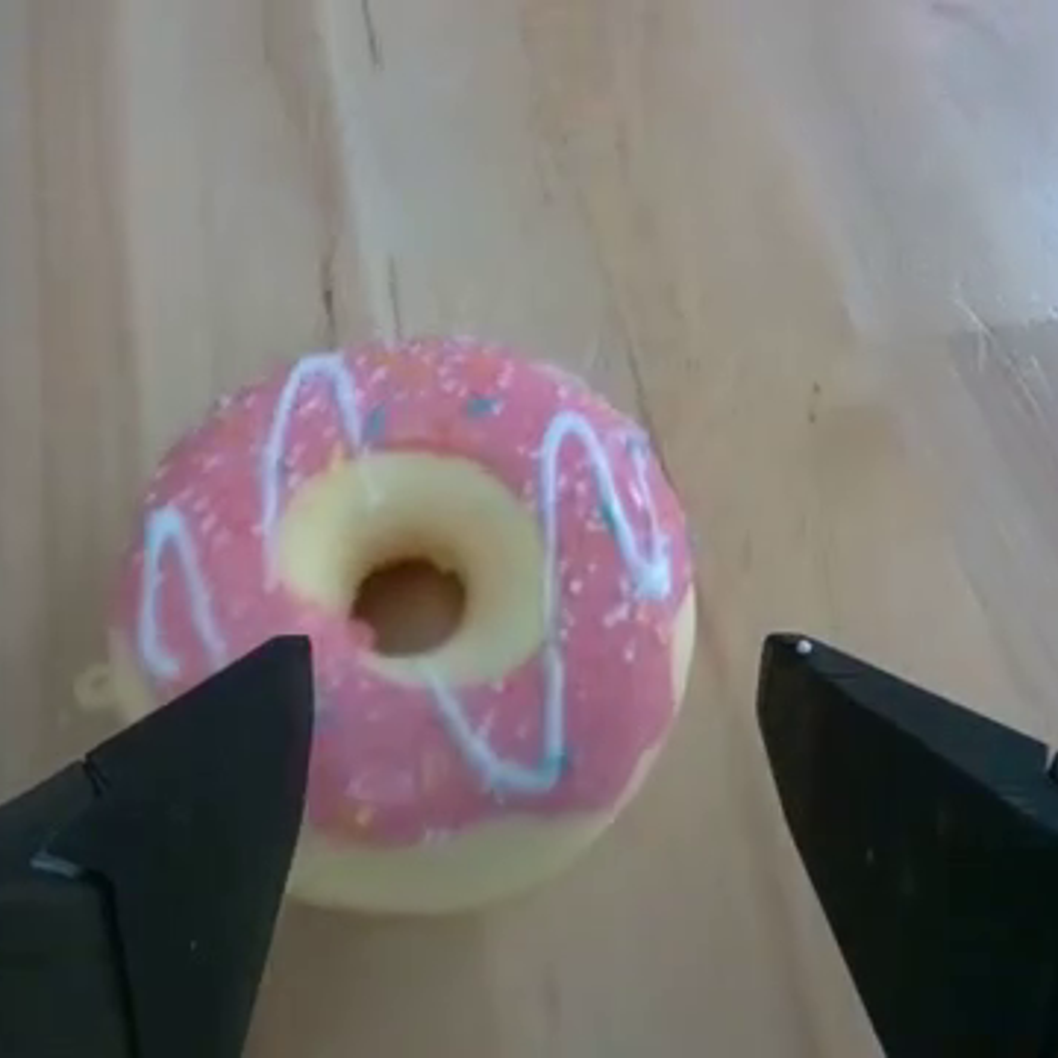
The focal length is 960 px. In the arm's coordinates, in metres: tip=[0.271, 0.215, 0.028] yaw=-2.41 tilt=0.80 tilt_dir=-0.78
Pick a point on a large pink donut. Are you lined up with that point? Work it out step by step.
Large pink donut: at (409, 601)
Spot straight below the gripper: (558, 709)
Offset right in the image ≈ -0.022 m
Offset up in the image ≈ 0.021 m
Image right, in the arm's axes = (cos(yaw), sin(yaw)) = (cos(-2.41), sin(-2.41)) = (-0.744, -0.668)
Image up, in the arm's axes = (-sin(yaw), cos(yaw)) = (0.668, -0.744)
Move = offset right · image right + offset up · image up = -0.022 · (-0.744, -0.668) + 0.021 · (0.668, -0.744) = (0.030, -0.001) m
Goal = tip + move = (0.271, 0.215) + (0.030, -0.001) = (0.301, 0.214) m
Length of the move = √(0.030² + (-0.001)²) = 0.030 m
Lined up (within 0.02 m)? 0.030 ≥ 0.02, so no
